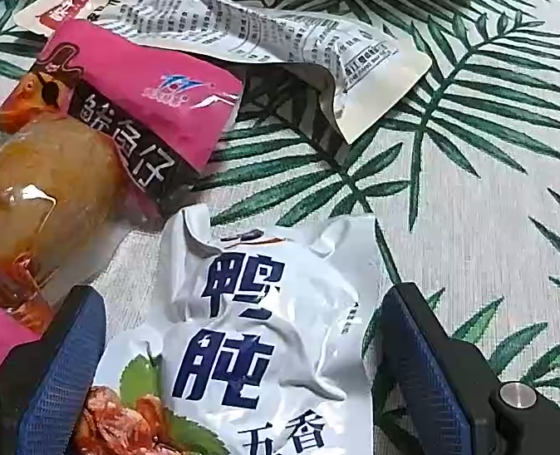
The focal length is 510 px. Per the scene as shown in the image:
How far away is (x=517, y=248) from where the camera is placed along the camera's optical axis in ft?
0.46

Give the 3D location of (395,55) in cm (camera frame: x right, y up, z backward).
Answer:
(4.3, 6.2, -17.7)

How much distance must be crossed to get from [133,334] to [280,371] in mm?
38

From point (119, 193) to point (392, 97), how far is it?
0.311 ft

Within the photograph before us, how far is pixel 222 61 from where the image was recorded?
0.17 meters

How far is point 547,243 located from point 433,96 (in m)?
0.07

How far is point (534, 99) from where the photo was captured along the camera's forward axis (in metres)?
0.18

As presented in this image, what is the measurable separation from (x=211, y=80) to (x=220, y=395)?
9.0cm

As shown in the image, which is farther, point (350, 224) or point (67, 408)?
point (350, 224)

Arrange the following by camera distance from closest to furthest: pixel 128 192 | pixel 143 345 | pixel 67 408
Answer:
pixel 67 408 → pixel 143 345 → pixel 128 192

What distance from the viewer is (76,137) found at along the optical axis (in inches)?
4.92

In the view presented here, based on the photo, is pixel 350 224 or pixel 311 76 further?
pixel 311 76

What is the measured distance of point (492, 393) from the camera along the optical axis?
81 mm

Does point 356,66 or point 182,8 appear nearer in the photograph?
point 356,66

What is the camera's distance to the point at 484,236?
0.473ft

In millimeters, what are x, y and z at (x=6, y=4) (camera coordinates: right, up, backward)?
(-148, 118, -229)

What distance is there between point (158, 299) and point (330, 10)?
0.16 metres

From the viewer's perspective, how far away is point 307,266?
117mm

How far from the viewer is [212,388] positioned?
0.10 m

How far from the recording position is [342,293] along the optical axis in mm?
117

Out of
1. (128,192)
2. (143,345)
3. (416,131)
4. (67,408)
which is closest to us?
(67,408)

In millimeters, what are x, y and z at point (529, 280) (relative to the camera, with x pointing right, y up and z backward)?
(72, -17, -135)

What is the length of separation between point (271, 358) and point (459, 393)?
40mm
